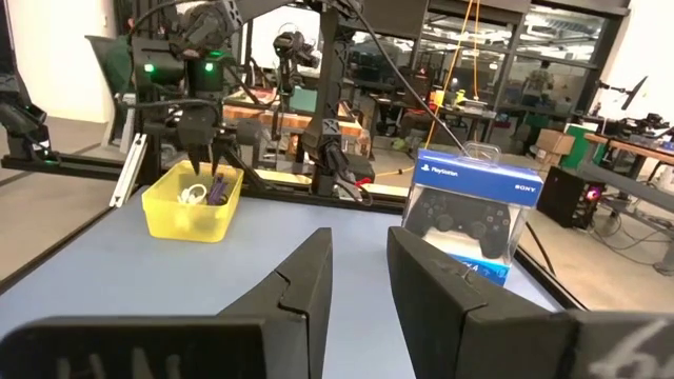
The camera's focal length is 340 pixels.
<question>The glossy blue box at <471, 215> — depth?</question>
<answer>about 0.50 meters</answer>
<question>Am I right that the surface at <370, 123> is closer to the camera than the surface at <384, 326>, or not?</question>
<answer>no</answer>
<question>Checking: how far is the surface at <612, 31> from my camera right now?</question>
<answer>about 4.27 meters</answer>
